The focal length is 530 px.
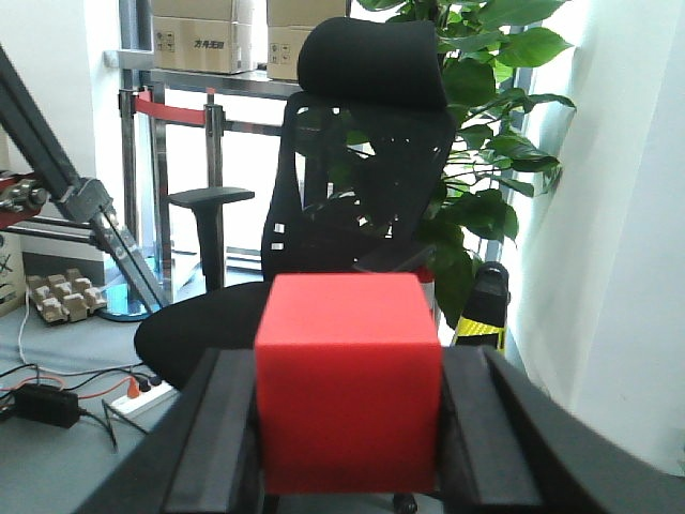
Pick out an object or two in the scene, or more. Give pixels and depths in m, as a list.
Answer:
- magnetic block (349, 375): 0.085 m
- cardboard boxes (198, 41): 1.684 m

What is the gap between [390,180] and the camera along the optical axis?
127.0 centimetres

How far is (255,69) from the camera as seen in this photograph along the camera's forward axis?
1.867m

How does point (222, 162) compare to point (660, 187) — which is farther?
point (222, 162)

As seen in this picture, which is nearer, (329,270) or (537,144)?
(329,270)

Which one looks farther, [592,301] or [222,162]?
[222,162]

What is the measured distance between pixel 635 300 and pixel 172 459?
4.237 ft

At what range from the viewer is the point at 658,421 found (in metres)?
1.236

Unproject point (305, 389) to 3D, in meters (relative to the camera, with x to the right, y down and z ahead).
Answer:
(-0.006, 0.025, 0.086)

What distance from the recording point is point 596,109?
137.3 centimetres

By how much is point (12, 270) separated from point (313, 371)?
7.740ft

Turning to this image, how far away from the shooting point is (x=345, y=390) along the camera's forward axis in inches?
3.38

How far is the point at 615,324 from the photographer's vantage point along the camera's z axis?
1.204 meters

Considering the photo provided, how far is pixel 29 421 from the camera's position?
149.2 centimetres

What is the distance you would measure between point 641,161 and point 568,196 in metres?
0.399

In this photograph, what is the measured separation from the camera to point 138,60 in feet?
6.930

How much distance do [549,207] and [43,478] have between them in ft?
5.189

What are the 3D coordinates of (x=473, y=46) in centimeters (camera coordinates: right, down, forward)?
(36.3, -53.3, 147.1)
